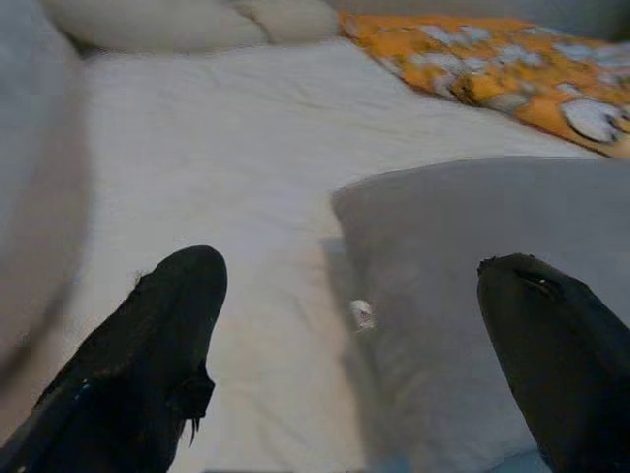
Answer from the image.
Q: what's the real distance the small white scrap near (x=363, y=313) to pixel (x=161, y=306)
A: 25.6cm
Q: Determine whether the small white scrap near (x=363, y=313) is located at a distance greater than 61cm from the camera. (Y/N)
A: N
Q: Identify the one closer to the camera: pixel (x=458, y=50) or pixel (x=137, y=310).
A: pixel (x=137, y=310)
